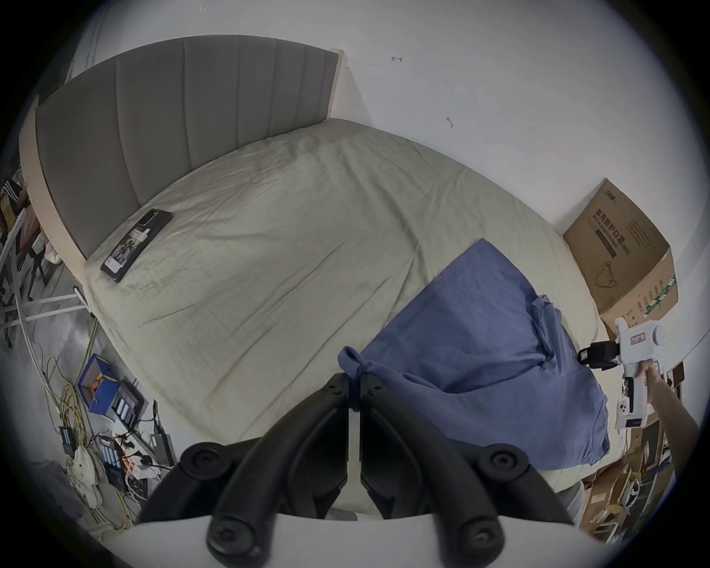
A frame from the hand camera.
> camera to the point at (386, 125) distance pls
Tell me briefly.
Relative to the camera, the point at (386, 125) sits at a depth of 0.839 m.
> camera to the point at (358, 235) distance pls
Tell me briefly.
Relative to the camera, the point at (358, 235) sits at a depth of 0.322 m.
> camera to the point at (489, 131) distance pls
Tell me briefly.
Relative to the camera, the point at (489, 131) sits at a depth of 0.677 m.
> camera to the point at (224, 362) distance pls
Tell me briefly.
Relative to the camera, the point at (224, 362) sits at a depth of 0.173 m.
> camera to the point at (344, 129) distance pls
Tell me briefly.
Relative to the camera, the point at (344, 129) sits at a depth of 0.714 m.
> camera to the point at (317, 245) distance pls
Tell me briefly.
Relative to the camera, the point at (317, 245) sits at a depth of 0.292 m.
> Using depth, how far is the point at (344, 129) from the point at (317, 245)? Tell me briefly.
Measured point to point, the point at (344, 129) and the point at (317, 245) are 0.721 m apart.
